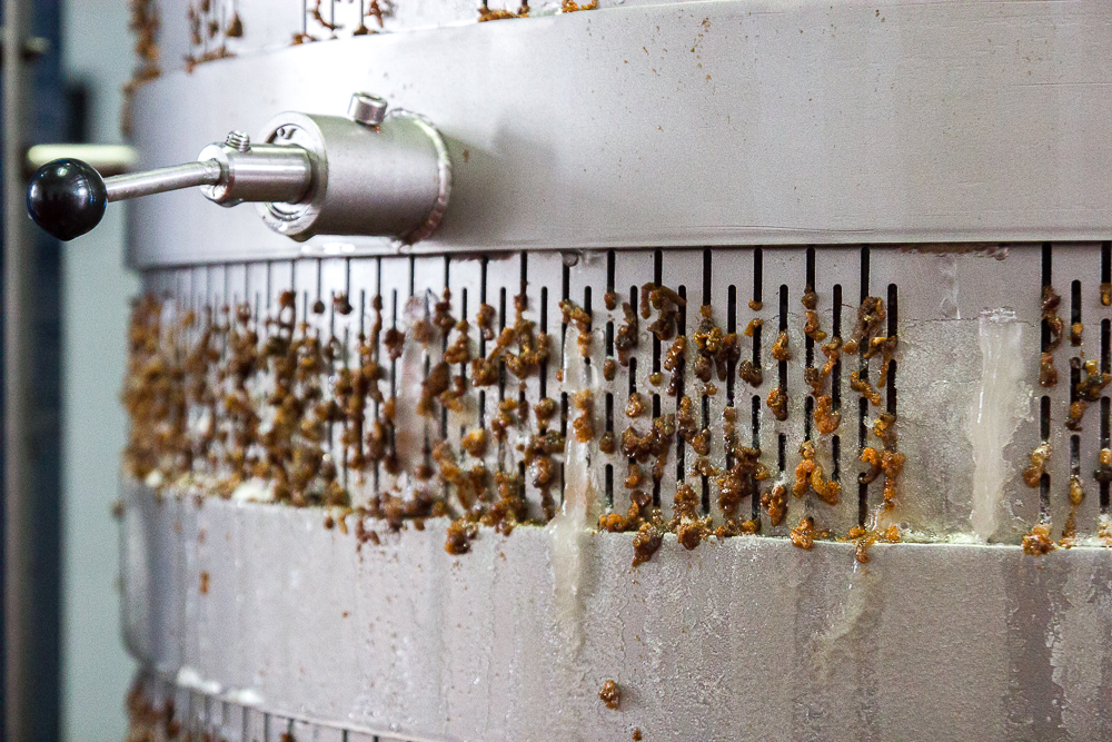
the black ball knob seen at 67,198 z-depth: 0.585 meters.
point 943,457 depth from viewpoint: 0.645 meters.
point 172,142 minus point 966,637 depth: 0.175 meters.
point 966,637 → the black ball knob seen at 67,198 length: 0.377 meters.
point 409,586 distance to camera: 0.708 meters.
spatial distance point 172,142 to point 943,457: 0.409 meters.
